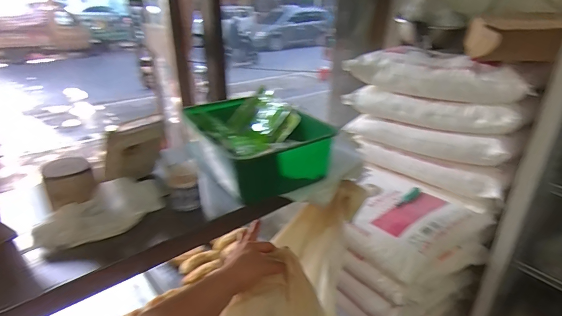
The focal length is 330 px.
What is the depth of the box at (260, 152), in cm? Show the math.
Opposite edges: (192, 129), (336, 129)
Real span ≈ 28.7 cm
Span in the image = 336 − 192 = 144 px
Depth = focal length × real span / span in the image = 330 × 28.7 / 144 = 65.8 cm
